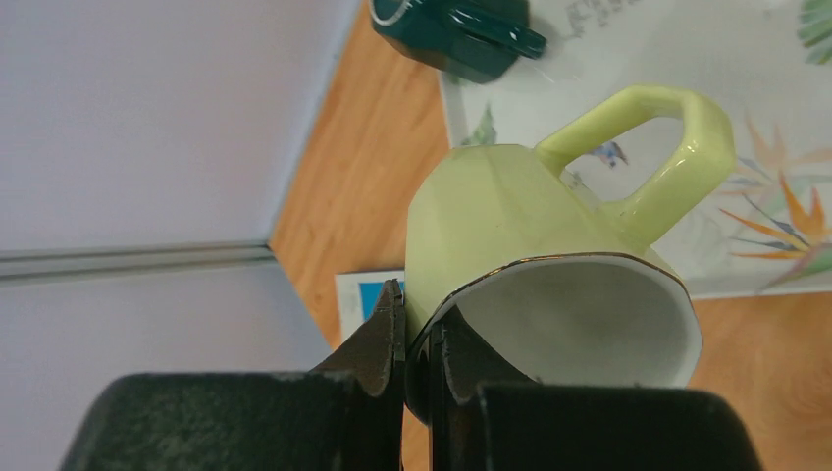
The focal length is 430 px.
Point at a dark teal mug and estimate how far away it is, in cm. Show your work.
Position in the image: (466, 36)
Edge pixels: (389, 41), (546, 41)
Size in pixels = 546 - 389 = 157 px
True size ~ 11.3 cm
Distance = focal length * true size / size in pixels = 430 * 11.3 / 157 = 30.9 cm
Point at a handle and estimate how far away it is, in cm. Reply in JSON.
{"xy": [698, 167], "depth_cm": 10.0}
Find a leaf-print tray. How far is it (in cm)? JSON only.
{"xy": [741, 49], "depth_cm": 25.1}
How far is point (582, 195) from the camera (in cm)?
13.0
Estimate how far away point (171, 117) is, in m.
0.487
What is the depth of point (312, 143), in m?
0.581
